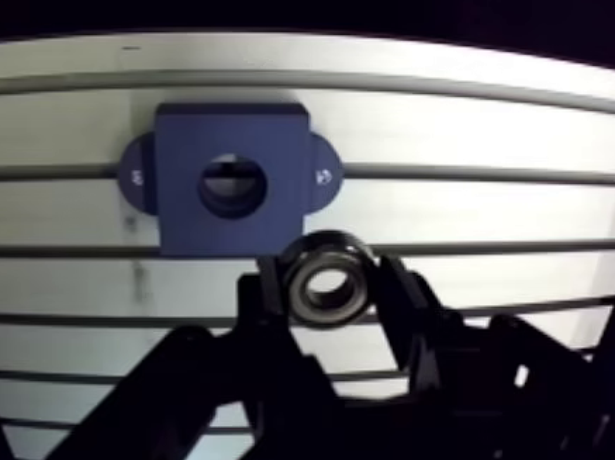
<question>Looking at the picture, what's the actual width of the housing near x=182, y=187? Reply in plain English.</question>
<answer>That'd be about 79mm.</answer>
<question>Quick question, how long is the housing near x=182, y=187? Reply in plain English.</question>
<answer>Around 119mm long.</answer>
